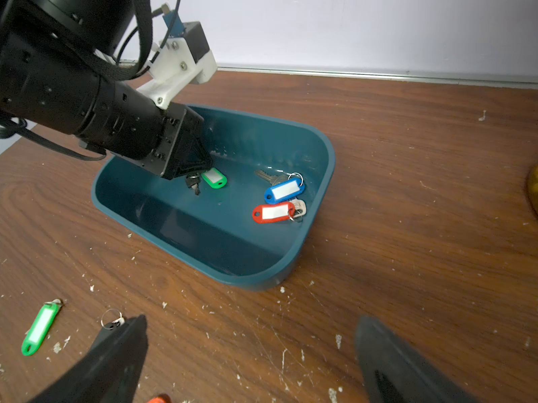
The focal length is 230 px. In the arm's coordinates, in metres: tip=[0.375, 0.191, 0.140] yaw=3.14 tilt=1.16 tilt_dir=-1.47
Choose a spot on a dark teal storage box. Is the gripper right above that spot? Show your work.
Dark teal storage box: at (203, 228)
Going straight down, the gripper lands at: (274, 364)
Offset right in the picture ≈ -0.074 m
Offset up in the picture ≈ 0.129 m
Picture right, in the arm's axes = (cos(yaw), sin(yaw)) = (cos(3.14), sin(3.14)) = (-1.000, 0.002)
Picture up, in the arm's axes = (-sin(yaw), cos(yaw)) = (-0.002, -1.000)
Move = offset right × picture right + offset up × picture up = -0.074 × (-1.000, 0.002) + 0.129 × (-0.002, -1.000) = (0.074, -0.129) m
Goal = tip + move = (0.375, 0.191) + (0.074, -0.129) = (0.449, 0.062) m
Distance to move = √(0.074² + (-0.129)²) = 0.149 m
Lined up (within 0.02 m)? 0.149 ≥ 0.02, so no
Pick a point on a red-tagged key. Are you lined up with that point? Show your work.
Red-tagged key: at (268, 213)
Going straight down, the gripper lands at: (274, 364)
Offset right in the picture ≈ 0.007 m (measured parallel to the ground, though from here the point appears left of the landing spot)
Offset up in the picture ≈ 0.132 m
Picture right, in the arm's axes = (cos(yaw), sin(yaw)) = (cos(3.14), sin(3.14)) = (-1.000, 0.002)
Picture up, in the arm's axes = (-sin(yaw), cos(yaw)) = (-0.002, -1.000)
Move = offset right × picture right + offset up × picture up = 0.007 × (-1.000, 0.002) + 0.132 × (-0.002, -1.000) = (-0.007, -0.132) m
Goal = tip + move = (0.375, 0.191) + (-0.007, -0.132) = (0.368, 0.059) m
Distance to move = √((-0.007)² + (-0.132)²) = 0.132 m
Lined up (within 0.02 m)? 0.132 ≥ 0.02, so no
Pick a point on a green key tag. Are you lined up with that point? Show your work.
Green key tag: at (48, 311)
Going straight down, the gripper lands at: (274, 364)
Offset right in the picture ≈ -0.252 m
Offset up in the picture ≈ 0.050 m
Picture right, in the arm's axes = (cos(yaw), sin(yaw)) = (cos(3.14), sin(3.14)) = (-1.000, 0.002)
Picture up, in the arm's axes = (-sin(yaw), cos(yaw)) = (-0.002, -1.000)
Move = offset right × picture right + offset up × picture up = -0.252 × (-1.000, 0.002) + 0.050 × (-0.002, -1.000) = (0.252, -0.051) m
Goal = tip + move = (0.375, 0.191) + (0.252, -0.051) = (0.627, 0.140) m
Distance to move = √(0.252² + (-0.051)²) = 0.257 m
Lined up (within 0.02 m)? 0.257 ≥ 0.02, so no
